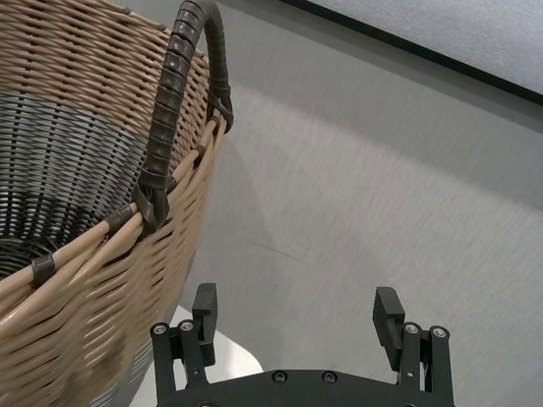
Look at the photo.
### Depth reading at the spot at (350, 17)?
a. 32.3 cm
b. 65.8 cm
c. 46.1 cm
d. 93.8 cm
c. 46.1 cm

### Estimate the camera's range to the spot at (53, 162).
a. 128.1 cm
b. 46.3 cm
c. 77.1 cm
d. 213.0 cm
b. 46.3 cm

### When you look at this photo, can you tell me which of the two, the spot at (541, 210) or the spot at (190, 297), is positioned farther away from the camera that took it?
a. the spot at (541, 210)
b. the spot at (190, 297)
b. the spot at (190, 297)

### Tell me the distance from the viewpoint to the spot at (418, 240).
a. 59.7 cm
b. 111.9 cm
a. 59.7 cm

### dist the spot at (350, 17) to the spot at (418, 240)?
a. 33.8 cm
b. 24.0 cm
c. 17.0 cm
a. 33.8 cm

